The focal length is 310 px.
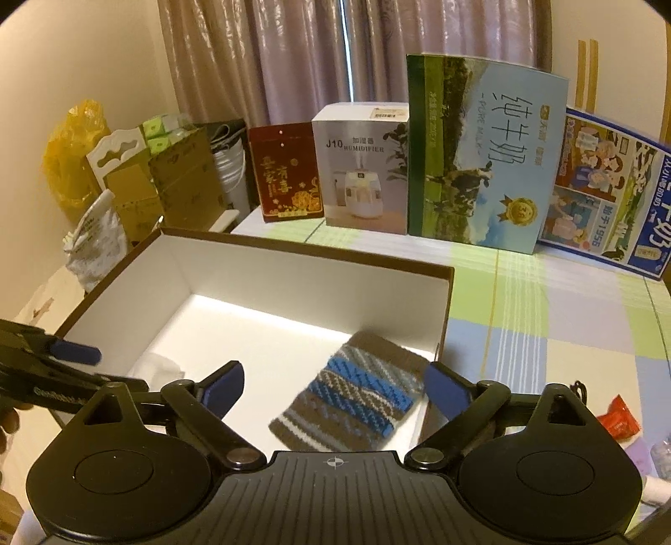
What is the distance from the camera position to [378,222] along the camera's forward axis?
0.472 m

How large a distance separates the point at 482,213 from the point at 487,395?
1.256 feet

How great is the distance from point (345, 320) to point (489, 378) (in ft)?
0.542

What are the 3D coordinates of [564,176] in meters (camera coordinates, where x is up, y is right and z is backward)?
(0.161, 0.330, -0.341)

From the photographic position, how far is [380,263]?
0.852 feet

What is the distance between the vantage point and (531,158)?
1.038ft

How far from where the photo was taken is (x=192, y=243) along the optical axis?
1.098 feet

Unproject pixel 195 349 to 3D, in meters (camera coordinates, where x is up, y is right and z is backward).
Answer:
(-0.075, -0.171, -0.347)

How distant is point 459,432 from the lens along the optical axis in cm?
6.4

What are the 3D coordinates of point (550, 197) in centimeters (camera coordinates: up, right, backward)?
(12.4, 29.3, -34.1)

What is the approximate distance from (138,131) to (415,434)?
4.740ft

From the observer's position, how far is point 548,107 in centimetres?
26.1

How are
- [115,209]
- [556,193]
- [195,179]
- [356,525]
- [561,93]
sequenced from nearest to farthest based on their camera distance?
[356,525] < [561,93] < [556,193] < [115,209] < [195,179]

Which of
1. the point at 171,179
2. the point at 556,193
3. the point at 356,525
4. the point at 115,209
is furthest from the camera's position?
the point at 171,179

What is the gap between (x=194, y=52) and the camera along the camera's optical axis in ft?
3.740

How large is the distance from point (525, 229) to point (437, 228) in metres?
0.136

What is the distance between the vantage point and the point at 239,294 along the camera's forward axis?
37.1 cm

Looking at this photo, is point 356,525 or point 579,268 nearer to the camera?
point 356,525

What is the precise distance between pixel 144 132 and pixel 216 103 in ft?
1.594

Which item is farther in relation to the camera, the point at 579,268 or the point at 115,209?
the point at 115,209

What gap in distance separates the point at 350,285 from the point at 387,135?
0.723 feet

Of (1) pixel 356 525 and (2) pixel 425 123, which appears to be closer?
(1) pixel 356 525

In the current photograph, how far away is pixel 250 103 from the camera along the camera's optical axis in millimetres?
1195
